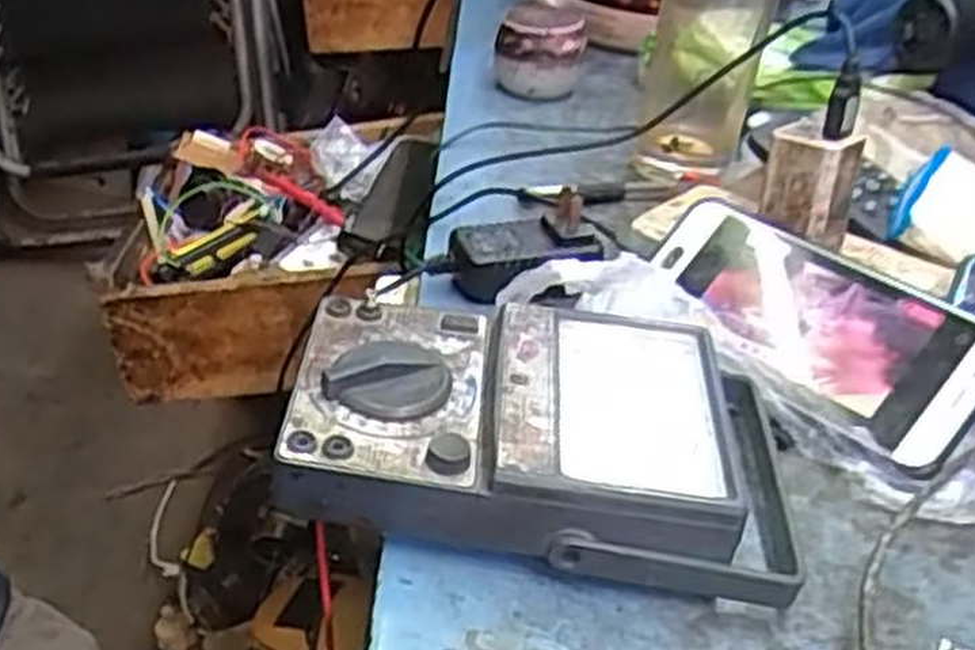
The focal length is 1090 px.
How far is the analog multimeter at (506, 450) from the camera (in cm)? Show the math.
Edges: (279, 430), (787, 510)
True size ≈ 20.2 cm
Size in pixels = sqrt((787 - 279)^2 + (510 - 430)^2) = 514 px
Distance from the camera = focal length * true size / size in pixels = 1090 * 20.2 / 514 = 42.8 cm
